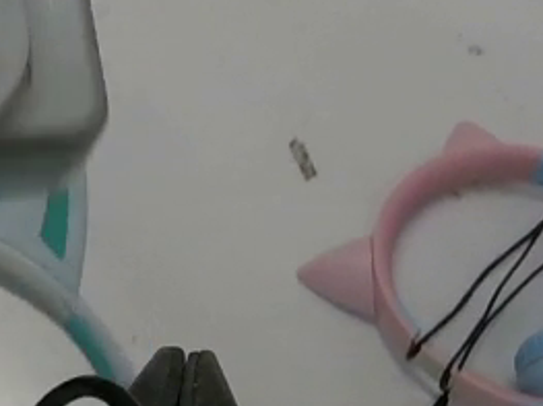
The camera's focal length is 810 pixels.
The additional distance from the camera to the point at column 271, row 374, beyond the point at column 13, row 93, is 338 mm.
Looking through the camera, the point at column 207, row 54 is about 557 mm away.
In the comparison between the headband near column 36, row 277 and the point at column 44, row 376, the closer to the camera is the headband near column 36, row 277.
Between the point at column 265, row 312 and the point at column 413, row 17, the one more in the foreground is the point at column 265, row 312.
The 3D distance between the point at column 271, row 374 and the point at column 413, row 17 comes to 298 mm.
Seen from the camera, the point at column 186, row 248 lies at a depth of 477 mm.
The point at column 13, row 93 and the headband near column 36, row 277 sit about 131 mm from each other.
